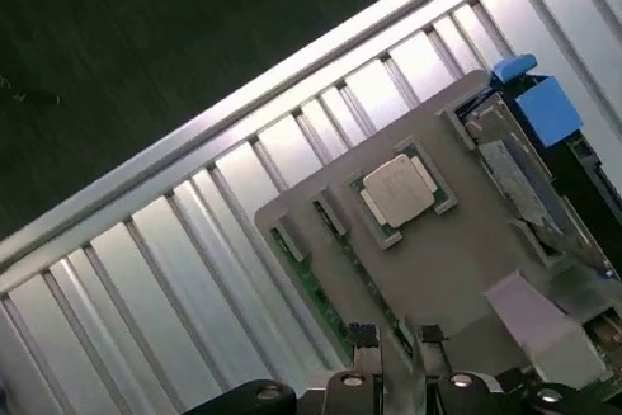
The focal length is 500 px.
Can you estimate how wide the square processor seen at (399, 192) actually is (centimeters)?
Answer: Close to 4.8 centimetres.
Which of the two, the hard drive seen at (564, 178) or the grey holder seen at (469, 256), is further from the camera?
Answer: The grey holder sits farther back.
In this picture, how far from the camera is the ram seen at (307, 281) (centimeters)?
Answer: 35.7 centimetres or so.
